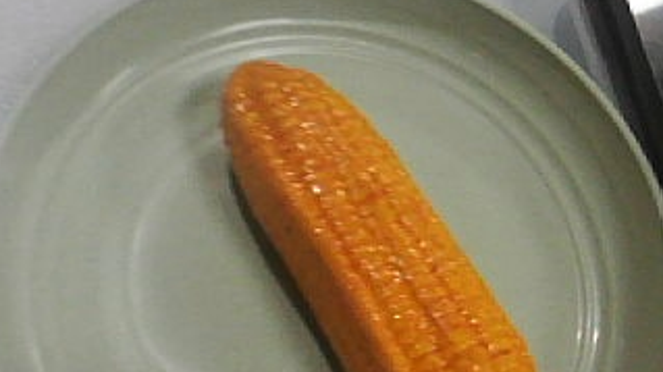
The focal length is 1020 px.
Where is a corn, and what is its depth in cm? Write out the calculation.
Pixel: (437, 362)
Edges: (311, 306), (443, 223)
Span in pixels = √((443 − 311)² + (306 − 223)²) = 156 px
Real span ≈ 4.2 cm
Depth = focal length × real span ÷ span in pixels = 1020 × 4.2 ÷ 156 = 27.5 cm
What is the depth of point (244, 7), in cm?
31.6
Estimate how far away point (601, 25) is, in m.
0.336
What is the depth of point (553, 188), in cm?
32.4
